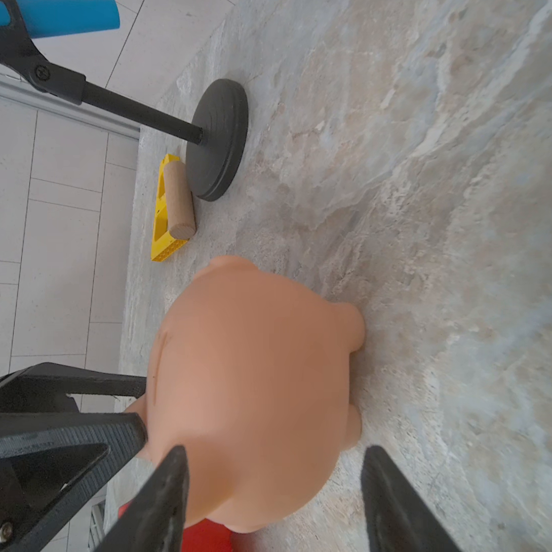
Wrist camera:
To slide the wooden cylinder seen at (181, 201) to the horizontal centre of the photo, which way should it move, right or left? right
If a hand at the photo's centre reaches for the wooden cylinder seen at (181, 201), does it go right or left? left
